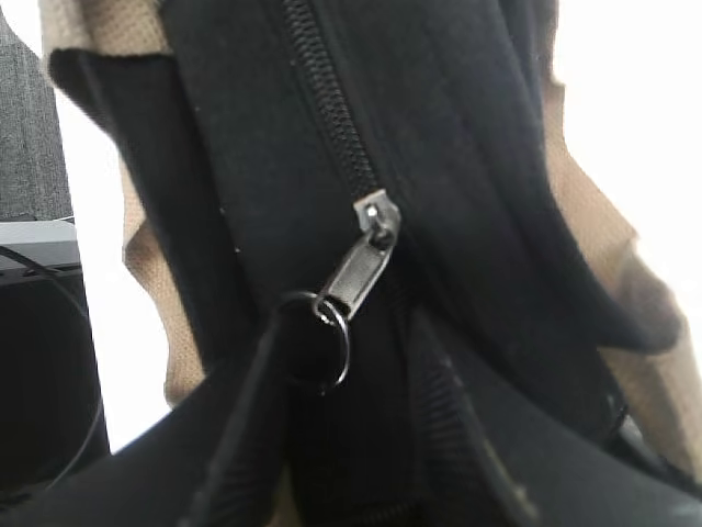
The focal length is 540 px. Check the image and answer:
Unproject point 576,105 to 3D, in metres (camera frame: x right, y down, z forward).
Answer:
(0.121, -0.075, 0.294)

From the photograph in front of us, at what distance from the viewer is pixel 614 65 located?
0.973 ft

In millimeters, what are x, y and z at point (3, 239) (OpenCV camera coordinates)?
(-357, -4, 554)

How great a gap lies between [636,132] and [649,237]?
5.7 cm

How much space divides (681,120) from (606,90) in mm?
43

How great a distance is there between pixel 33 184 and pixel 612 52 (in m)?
1.240

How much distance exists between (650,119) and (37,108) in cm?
128.7

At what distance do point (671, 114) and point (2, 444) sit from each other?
21.59 inches

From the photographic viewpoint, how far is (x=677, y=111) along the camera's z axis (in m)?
0.294

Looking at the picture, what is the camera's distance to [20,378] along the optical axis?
465 mm

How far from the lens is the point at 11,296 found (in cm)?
48.1

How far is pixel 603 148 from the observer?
0.291 m

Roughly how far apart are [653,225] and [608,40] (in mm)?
104

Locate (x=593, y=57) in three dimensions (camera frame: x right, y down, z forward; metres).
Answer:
(0.131, -0.102, 0.297)

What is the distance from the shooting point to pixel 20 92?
1219 mm

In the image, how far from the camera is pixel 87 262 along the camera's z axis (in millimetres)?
311

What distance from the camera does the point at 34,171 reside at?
1.203 metres

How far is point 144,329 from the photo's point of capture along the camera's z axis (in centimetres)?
30.7
